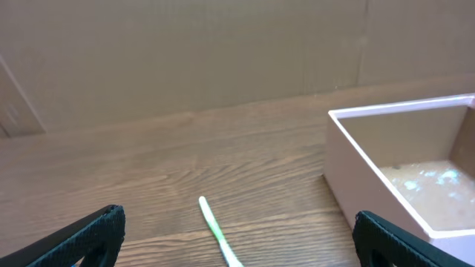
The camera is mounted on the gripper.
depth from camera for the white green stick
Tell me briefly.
Roughly 0.255 meters from the viewpoint.

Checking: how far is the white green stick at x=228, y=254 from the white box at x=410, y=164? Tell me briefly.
Looks like 0.293 meters.

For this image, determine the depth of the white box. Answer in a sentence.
The depth is 0.351 meters.

